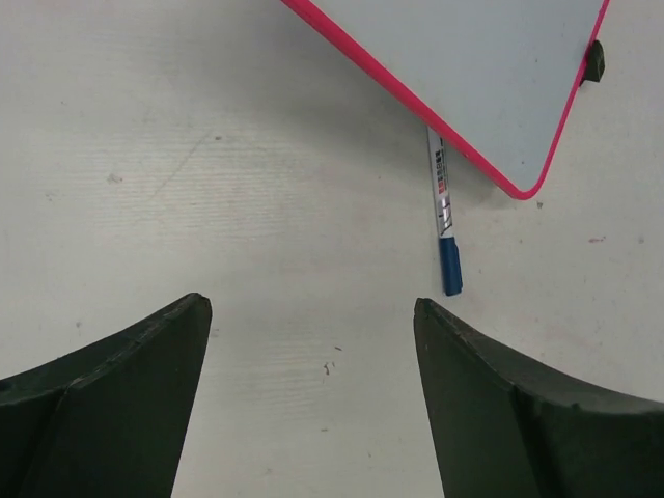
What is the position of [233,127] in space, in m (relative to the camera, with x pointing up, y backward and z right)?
(0.083, -0.304, -0.067)

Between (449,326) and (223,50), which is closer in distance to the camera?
(449,326)

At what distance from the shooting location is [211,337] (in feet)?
1.003

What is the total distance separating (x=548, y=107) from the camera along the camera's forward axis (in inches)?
11.62

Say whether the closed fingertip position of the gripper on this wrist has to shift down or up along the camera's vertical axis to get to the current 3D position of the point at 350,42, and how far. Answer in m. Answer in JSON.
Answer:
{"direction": "up", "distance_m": 0.105}

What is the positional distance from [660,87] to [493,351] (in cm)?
37.8

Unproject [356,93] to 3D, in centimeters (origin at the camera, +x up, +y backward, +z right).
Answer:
(10.9, -31.8, 1.7)

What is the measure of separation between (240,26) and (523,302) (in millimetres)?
286

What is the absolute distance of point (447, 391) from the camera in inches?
4.14

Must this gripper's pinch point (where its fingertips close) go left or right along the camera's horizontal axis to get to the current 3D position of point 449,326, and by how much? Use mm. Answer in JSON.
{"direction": "right", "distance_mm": 37}

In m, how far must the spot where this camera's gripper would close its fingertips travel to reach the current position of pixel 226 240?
0.171

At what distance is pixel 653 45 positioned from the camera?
0.357 metres

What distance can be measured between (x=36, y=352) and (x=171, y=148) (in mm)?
160

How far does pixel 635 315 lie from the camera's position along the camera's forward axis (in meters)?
0.360

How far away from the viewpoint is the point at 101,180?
11.45 inches

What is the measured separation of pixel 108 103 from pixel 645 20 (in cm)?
40.7

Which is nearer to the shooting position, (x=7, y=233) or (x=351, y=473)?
(x=7, y=233)

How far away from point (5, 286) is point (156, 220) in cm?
10.4

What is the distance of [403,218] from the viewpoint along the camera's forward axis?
1.069ft

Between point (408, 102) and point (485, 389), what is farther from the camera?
point (408, 102)

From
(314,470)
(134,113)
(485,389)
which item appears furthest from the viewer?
(314,470)

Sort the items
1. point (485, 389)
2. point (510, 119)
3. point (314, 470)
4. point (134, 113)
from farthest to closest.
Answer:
point (314, 470)
point (134, 113)
point (510, 119)
point (485, 389)

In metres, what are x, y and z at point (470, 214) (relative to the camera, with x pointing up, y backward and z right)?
(0.026, -0.334, 0.102)

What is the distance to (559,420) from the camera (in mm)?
54

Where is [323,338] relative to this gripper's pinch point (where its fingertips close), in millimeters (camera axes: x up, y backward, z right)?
(-45, -169, 1)

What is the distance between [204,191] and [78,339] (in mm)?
129

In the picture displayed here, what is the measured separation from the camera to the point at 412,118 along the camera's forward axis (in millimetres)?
325
